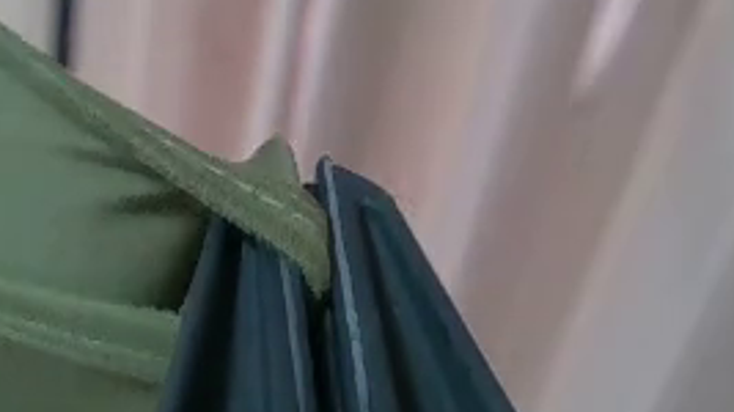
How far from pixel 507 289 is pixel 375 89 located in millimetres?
192

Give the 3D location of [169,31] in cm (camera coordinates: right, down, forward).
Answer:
(-18.3, -16.0, 81.1)

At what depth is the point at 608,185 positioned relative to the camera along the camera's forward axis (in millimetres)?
657

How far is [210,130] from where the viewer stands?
2.784 feet

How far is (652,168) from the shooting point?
648mm

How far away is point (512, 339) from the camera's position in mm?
758

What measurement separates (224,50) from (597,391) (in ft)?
1.407

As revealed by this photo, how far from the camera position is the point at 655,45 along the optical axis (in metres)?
0.602

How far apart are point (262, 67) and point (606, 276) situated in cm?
34.1

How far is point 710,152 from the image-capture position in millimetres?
629

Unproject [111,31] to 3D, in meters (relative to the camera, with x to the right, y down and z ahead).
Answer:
(-0.263, -0.179, 0.897)

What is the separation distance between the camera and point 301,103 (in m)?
0.787

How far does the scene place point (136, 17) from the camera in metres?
0.849

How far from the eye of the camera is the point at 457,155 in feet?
2.450

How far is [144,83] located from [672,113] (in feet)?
1.611

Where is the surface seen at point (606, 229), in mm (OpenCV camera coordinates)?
(170, 18, 681)
